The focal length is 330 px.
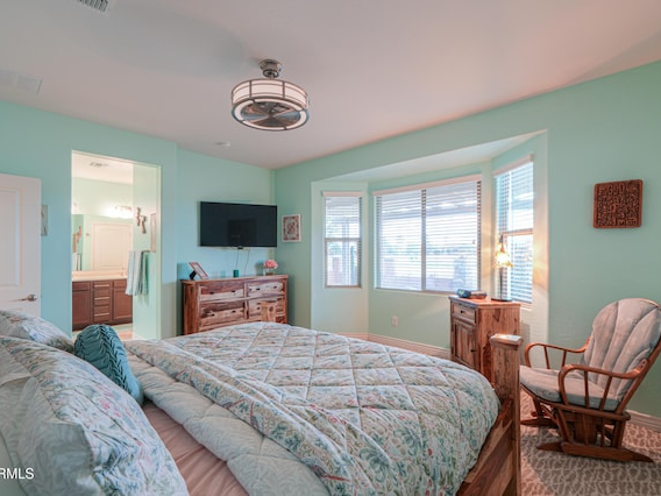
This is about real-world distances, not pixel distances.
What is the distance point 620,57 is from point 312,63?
2170 millimetres

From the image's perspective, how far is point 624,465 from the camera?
2.07 meters

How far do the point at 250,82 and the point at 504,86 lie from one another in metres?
2.08

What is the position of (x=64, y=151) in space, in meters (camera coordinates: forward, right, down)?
(3.25, -2.65, -0.96)

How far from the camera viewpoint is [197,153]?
4.52 meters

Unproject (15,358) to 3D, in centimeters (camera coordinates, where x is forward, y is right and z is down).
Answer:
(93, -90, 31)

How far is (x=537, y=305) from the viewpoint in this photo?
304 cm

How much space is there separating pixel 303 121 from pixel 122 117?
7.03ft

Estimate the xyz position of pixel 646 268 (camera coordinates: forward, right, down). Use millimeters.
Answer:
(2472, 2308, 150)

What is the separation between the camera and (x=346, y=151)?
4.50 m

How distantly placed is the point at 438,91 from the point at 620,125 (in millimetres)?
1380

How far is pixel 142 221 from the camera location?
453 centimetres

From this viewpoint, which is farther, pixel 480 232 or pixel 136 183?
pixel 136 183

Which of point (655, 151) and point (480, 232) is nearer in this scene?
point (655, 151)

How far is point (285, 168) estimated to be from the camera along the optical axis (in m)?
5.31

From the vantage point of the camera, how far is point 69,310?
10.8ft

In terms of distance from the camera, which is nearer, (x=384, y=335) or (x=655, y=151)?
(x=655, y=151)

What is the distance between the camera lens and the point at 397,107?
124 inches

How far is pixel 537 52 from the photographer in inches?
90.7

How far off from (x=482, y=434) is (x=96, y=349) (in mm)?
1563

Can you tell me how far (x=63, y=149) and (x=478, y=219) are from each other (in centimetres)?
450

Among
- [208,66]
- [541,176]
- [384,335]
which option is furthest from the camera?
[384,335]

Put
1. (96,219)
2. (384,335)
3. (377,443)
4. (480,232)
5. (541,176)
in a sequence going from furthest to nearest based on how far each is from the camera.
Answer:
(96,219) → (384,335) → (480,232) → (541,176) → (377,443)
